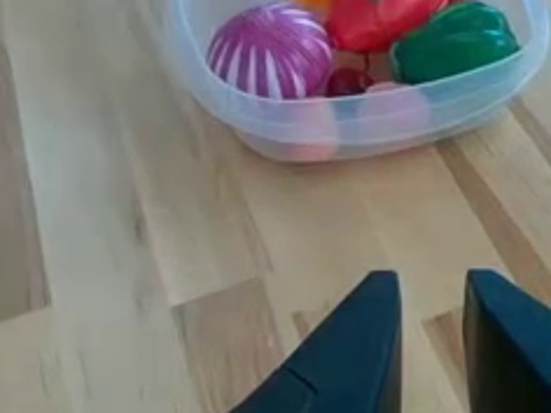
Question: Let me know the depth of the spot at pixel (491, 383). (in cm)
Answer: about 8.7 cm

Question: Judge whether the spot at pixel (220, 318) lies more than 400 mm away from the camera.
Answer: no

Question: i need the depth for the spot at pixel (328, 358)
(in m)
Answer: about 0.078 m

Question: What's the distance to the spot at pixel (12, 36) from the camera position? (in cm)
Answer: about 42.1 cm

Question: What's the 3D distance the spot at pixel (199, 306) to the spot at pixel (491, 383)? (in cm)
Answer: about 23.4 cm

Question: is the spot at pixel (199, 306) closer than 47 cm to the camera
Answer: yes

